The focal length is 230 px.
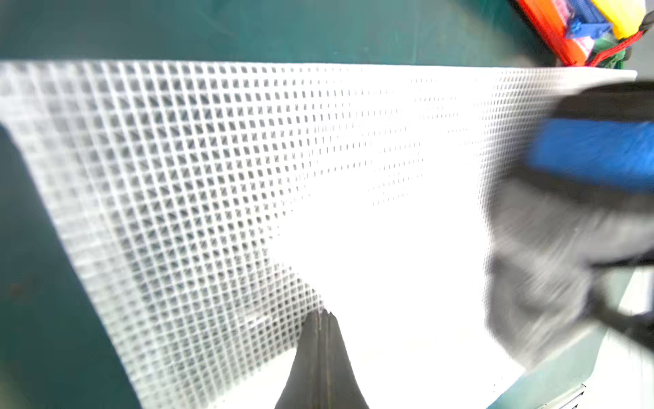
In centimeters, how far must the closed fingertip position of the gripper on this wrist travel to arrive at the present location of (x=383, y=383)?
5.2

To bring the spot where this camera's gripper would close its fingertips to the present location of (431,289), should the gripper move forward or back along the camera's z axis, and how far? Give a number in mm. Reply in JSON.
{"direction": "forward", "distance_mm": 21}

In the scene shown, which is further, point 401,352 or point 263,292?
point 401,352

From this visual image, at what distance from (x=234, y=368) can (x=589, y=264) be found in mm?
150

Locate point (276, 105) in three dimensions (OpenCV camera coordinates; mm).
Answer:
(-15, -27, 69)

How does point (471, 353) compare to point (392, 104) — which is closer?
point (392, 104)

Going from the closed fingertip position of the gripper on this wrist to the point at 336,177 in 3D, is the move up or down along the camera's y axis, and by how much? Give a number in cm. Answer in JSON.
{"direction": "up", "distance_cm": 5.8}

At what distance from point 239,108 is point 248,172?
0.056 feet

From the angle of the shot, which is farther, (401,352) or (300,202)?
(401,352)

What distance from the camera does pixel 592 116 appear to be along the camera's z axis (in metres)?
0.10

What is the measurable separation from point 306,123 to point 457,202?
82 mm

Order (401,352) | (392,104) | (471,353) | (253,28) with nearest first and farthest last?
(253,28) < (392,104) < (401,352) < (471,353)

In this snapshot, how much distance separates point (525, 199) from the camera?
10.7 cm

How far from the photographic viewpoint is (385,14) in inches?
3.03

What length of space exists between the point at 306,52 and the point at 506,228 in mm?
120

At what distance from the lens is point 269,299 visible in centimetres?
8.1

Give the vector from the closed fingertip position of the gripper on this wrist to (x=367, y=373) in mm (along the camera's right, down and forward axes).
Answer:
(20, 27, 15)

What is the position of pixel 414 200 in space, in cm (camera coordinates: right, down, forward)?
(3.8, 0.0, 9.8)

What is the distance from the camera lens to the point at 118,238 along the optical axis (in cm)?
5.9

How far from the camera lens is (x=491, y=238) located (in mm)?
128

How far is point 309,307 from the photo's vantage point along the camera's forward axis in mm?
89

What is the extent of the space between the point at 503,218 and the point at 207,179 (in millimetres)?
135

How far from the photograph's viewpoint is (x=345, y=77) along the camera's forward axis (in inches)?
2.99

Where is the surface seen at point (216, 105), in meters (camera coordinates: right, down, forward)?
(-0.030, -0.024, 0.062)

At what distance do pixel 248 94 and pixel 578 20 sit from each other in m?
0.16

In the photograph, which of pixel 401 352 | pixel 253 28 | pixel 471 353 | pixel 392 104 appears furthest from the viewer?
pixel 471 353

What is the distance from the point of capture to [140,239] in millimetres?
61
